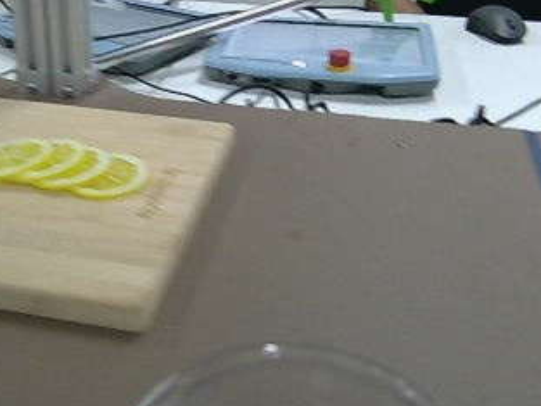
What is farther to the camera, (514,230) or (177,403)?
(514,230)

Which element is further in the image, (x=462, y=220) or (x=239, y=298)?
(x=462, y=220)

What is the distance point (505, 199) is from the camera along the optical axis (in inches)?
22.54

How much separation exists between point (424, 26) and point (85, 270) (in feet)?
2.765

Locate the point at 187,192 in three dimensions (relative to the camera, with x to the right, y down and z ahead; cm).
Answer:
(-5.4, -0.7, 52.2)

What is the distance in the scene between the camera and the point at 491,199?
0.572 metres

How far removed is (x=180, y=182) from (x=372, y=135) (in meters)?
0.191

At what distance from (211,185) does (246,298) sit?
120mm

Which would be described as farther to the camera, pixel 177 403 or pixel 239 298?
pixel 239 298

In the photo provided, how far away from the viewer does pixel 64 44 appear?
651 mm

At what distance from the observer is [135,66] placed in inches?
39.90

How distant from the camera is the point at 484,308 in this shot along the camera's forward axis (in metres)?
0.463

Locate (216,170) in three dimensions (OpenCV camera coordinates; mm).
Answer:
(-38, -23, 560)

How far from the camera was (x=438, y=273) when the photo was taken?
488 millimetres

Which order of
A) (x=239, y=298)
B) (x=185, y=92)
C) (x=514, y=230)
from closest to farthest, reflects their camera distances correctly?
1. (x=239, y=298)
2. (x=514, y=230)
3. (x=185, y=92)

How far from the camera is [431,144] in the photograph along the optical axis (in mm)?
642

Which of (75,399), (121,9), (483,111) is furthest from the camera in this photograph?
(121,9)

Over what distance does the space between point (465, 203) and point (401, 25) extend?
2.133 ft

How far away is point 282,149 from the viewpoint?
2.043 ft

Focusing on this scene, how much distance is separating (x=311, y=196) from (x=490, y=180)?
13.5 cm

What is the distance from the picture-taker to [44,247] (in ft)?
1.500

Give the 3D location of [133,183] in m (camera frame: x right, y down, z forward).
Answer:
(-0.089, -0.012, 0.520)
